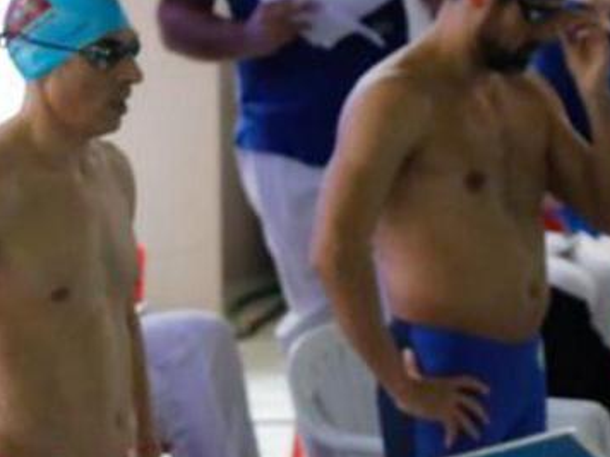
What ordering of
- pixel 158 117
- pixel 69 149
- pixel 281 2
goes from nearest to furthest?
pixel 69 149
pixel 281 2
pixel 158 117

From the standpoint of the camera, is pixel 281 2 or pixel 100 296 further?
pixel 281 2

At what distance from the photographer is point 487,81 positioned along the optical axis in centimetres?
922

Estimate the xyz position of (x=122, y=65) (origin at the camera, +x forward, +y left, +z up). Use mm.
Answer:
(8243, 266, 237)

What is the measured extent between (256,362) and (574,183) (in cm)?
979

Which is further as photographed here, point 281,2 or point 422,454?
point 281,2

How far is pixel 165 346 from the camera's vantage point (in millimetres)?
12144

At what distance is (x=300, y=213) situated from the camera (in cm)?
1245

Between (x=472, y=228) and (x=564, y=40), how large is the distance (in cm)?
55

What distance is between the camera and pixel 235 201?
21001 millimetres

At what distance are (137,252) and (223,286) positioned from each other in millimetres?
11274

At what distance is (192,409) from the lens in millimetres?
12003

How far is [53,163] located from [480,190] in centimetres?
104

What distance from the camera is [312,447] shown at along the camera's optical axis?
40.6 feet

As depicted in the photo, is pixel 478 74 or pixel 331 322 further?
pixel 331 322

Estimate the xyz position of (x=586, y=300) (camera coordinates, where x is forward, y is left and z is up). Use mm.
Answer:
(13435, -670, -171)

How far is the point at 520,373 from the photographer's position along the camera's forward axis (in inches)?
364

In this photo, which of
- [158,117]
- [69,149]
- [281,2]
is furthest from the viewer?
[158,117]

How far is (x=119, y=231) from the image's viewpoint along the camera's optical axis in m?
8.52

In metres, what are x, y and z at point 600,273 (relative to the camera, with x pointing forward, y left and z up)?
(14.14, -0.74, -0.11)

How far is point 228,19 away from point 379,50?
335mm

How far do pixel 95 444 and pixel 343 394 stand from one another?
3.25 metres

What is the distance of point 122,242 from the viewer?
8.54m
